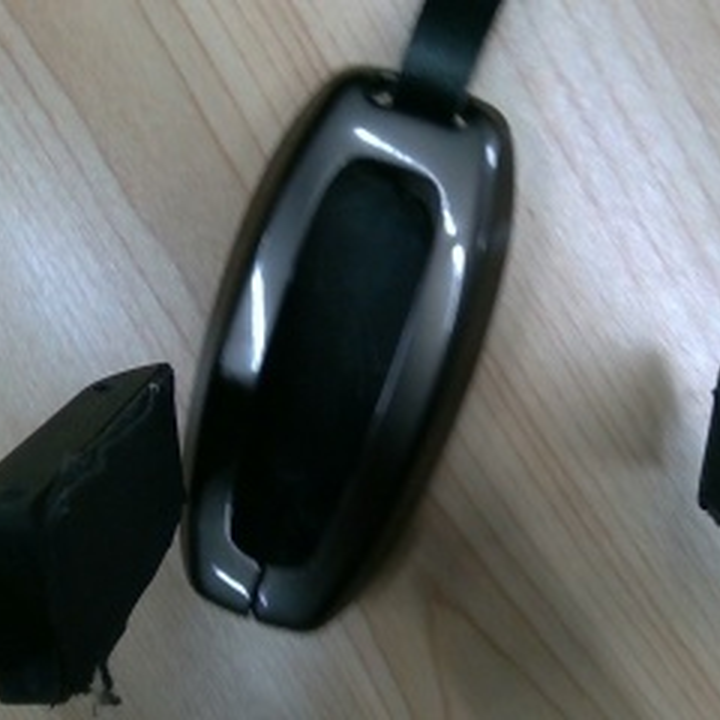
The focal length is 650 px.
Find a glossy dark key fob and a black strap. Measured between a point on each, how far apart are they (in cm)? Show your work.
Glossy dark key fob: at (355, 301), depth ≈ 9.7 cm
Black strap: at (430, 79), depth ≈ 10.2 cm
Gap across the image ≈ 3.7 cm
Depth gap = 10.2 − 9.7 = 0.5 cm
Straight-line distance = √(gap across the image² + depth gap²) = √(3.7² + 0.5²) = 3.7 cm
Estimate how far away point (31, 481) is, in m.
0.06
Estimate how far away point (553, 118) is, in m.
0.11
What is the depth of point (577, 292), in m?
0.11
